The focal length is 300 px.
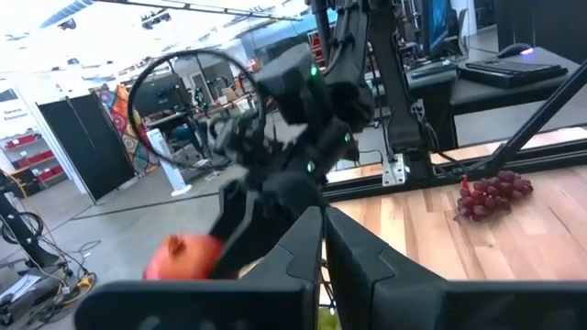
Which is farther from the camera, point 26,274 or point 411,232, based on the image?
point 26,274

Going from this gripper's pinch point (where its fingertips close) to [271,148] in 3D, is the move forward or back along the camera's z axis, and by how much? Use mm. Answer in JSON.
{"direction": "forward", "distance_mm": 185}

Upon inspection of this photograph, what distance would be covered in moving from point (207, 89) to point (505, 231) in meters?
4.672

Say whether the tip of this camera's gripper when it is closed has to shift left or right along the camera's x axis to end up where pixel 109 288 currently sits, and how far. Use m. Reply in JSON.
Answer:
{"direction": "left", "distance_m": 0.032}

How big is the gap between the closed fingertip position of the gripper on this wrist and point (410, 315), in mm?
66

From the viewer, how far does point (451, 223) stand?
0.510m

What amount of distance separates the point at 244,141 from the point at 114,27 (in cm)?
577.3

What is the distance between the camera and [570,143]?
0.592m

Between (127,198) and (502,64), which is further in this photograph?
(127,198)

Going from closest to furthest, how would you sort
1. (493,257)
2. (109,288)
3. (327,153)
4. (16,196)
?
(109,288), (327,153), (493,257), (16,196)

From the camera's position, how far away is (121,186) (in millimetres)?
5102

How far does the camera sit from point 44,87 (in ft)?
14.211

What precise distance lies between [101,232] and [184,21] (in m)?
3.590

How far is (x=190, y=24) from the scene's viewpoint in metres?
5.030

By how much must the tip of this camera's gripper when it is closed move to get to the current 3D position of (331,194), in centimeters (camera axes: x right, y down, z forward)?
(7.5, 4.6, 60.5)

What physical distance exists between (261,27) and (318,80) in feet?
17.348

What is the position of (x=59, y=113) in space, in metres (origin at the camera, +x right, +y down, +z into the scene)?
(-3.478, -0.801, 4.314)

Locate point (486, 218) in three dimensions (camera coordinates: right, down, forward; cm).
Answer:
(31.7, 8.5, 49.1)

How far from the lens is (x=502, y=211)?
49.6 cm

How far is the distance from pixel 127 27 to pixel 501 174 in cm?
581.0

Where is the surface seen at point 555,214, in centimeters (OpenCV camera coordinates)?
(40.0, 7.3, 45.3)

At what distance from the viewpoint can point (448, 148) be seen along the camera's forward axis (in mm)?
1051

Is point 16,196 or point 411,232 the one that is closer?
point 411,232

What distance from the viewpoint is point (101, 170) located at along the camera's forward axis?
477.5cm

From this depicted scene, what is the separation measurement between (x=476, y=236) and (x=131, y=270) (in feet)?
9.325

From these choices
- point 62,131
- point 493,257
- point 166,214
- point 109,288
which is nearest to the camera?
point 109,288

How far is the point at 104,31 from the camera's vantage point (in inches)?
184.82
